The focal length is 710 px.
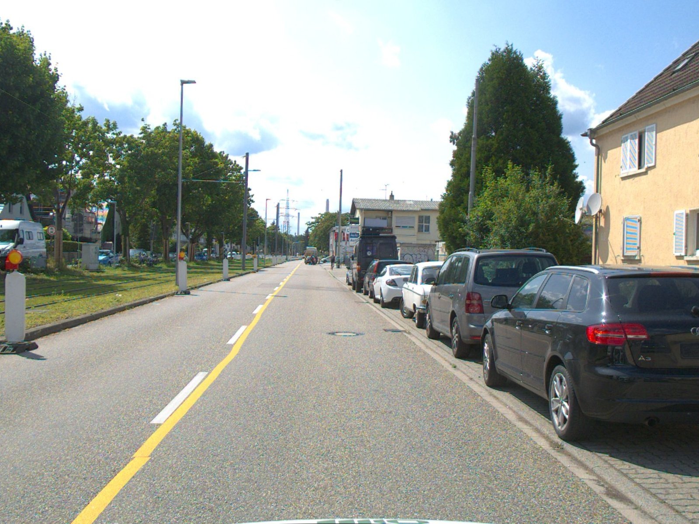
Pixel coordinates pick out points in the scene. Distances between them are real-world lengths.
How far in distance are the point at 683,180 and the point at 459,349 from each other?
46.9 ft

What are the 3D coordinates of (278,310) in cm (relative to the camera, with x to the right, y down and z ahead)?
(-197, 128, 1938)

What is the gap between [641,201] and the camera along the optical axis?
2456 centimetres

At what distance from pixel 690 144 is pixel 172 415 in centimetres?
1961

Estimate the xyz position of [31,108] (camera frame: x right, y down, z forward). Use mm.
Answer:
(-13721, -6340, 30150)

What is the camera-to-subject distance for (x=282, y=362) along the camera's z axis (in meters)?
10.4

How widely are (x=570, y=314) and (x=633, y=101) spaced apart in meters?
23.8

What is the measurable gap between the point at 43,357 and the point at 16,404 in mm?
3436

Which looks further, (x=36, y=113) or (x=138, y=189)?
(x=138, y=189)

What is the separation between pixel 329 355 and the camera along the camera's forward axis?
1129cm

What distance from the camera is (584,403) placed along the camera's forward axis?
576cm

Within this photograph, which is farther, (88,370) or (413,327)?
(413,327)

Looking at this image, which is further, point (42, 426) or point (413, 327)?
point (413, 327)

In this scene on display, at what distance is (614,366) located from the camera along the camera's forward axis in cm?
542

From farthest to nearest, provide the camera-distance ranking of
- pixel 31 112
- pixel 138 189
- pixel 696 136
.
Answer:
1. pixel 138 189
2. pixel 31 112
3. pixel 696 136

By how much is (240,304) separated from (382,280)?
4566mm

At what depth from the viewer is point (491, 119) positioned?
40544 millimetres

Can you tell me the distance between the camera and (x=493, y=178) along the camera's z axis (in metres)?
37.0

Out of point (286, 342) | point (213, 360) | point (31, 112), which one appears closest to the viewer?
point (213, 360)

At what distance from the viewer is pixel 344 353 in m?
11.4

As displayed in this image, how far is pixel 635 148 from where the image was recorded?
82.0 feet

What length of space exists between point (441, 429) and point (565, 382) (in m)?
1.18

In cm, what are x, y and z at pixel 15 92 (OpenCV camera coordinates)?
(-1402, -676, 2926)
